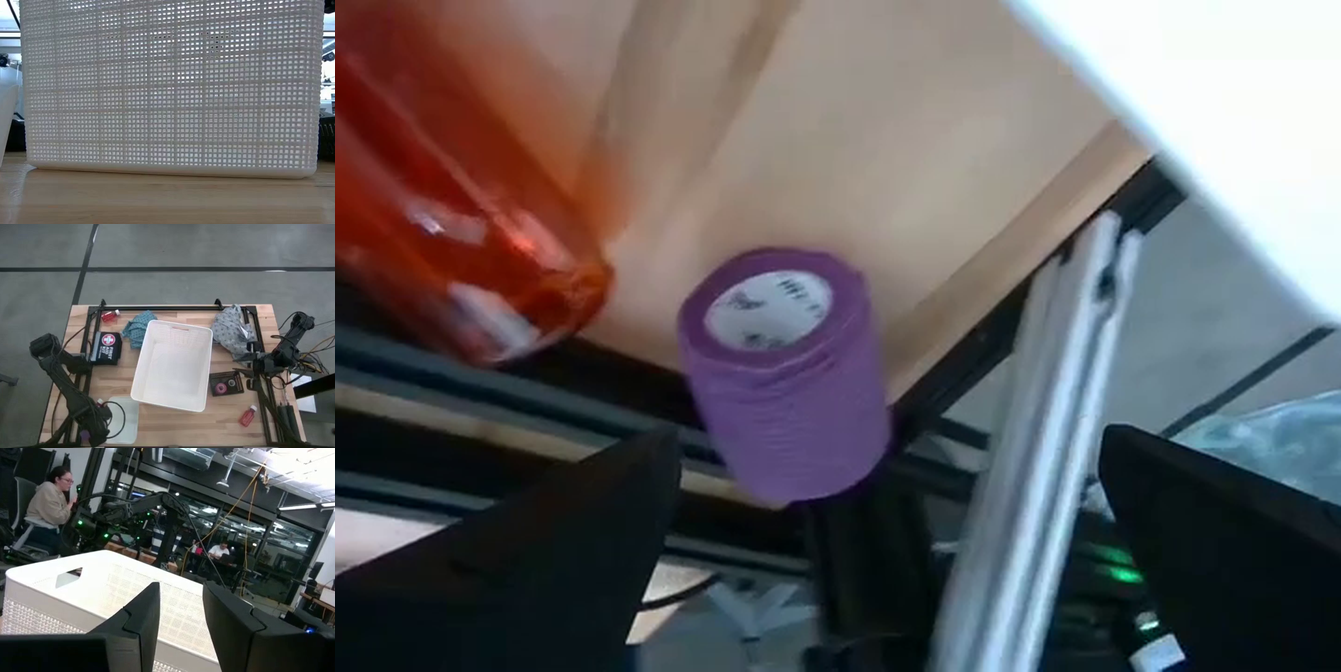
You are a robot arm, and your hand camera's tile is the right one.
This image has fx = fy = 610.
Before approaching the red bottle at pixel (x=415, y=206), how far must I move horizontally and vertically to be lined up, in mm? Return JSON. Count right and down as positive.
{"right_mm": -90, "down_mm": -41}
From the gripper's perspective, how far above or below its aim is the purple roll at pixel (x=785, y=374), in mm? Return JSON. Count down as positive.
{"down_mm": -6}
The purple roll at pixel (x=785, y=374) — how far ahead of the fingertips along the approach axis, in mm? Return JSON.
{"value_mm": 19}
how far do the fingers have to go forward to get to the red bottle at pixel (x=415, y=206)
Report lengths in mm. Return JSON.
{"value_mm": 18}
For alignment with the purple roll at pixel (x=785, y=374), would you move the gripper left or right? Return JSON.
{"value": "left"}
